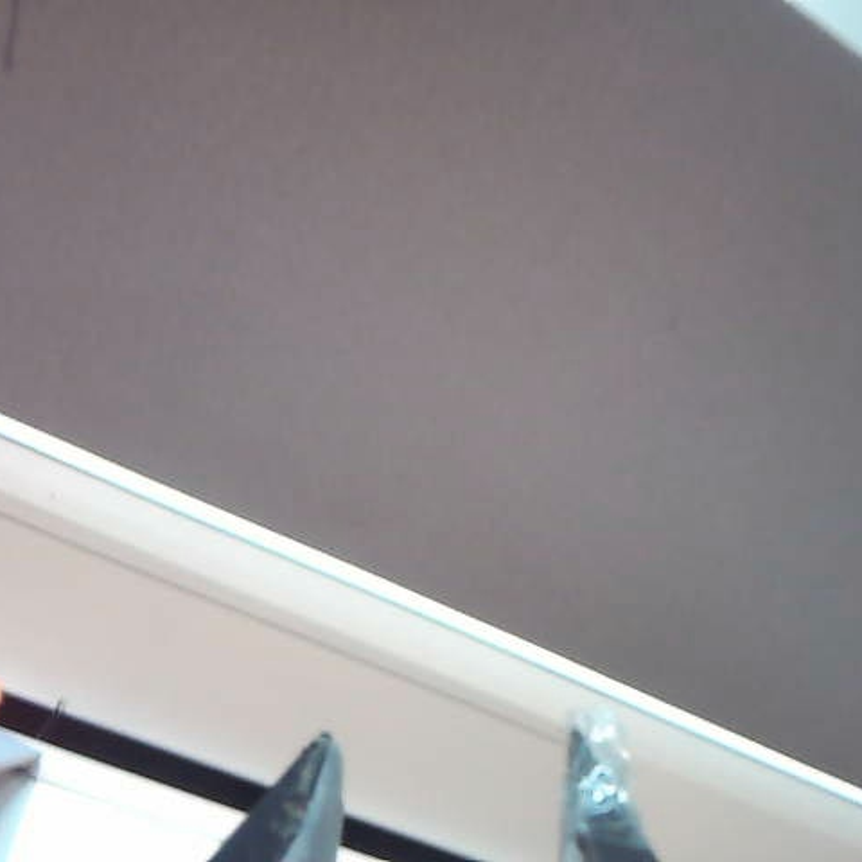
Input: Tell me whether the jaws would still fall short of the dark strip once pushed 70 millimetres along their axis.
Output: yes
Input: To line the tool tip up with the dark strip, do you move up or down in the image? Reply in plain English.
Output: Down in the wrist-cam view.
Input: Where does the dark strip sit, left or right, with respect to the gripper? Reply in plain English.
Output: Looks like left.
